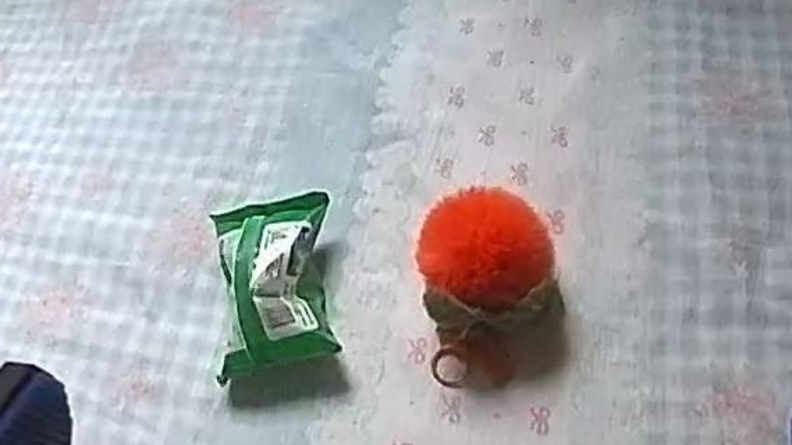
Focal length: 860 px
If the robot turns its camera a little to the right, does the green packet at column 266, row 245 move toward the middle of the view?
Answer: no
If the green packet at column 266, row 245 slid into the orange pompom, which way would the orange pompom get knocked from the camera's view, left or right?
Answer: right
